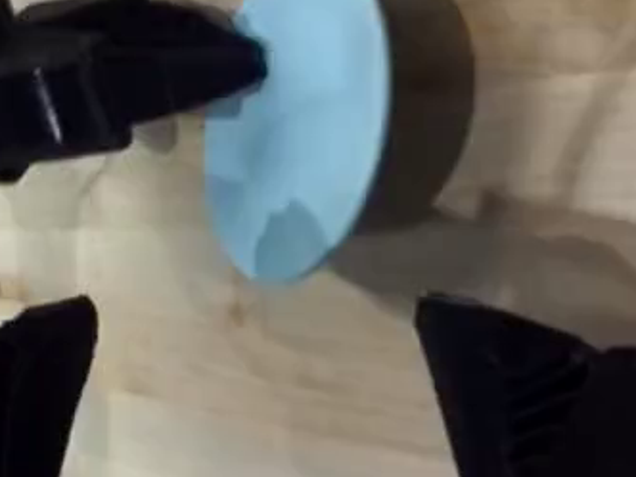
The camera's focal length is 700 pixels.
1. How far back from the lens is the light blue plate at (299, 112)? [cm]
24.7 cm
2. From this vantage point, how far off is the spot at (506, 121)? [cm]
23.2 cm
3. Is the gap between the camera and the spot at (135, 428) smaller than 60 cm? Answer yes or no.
yes
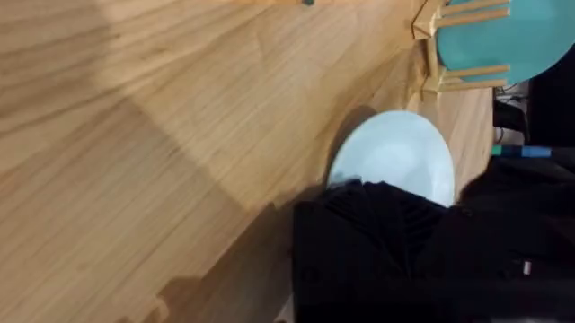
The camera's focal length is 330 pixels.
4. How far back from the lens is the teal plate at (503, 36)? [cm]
31.2 cm
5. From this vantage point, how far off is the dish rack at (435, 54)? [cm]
32.8 cm
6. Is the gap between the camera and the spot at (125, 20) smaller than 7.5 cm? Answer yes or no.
no
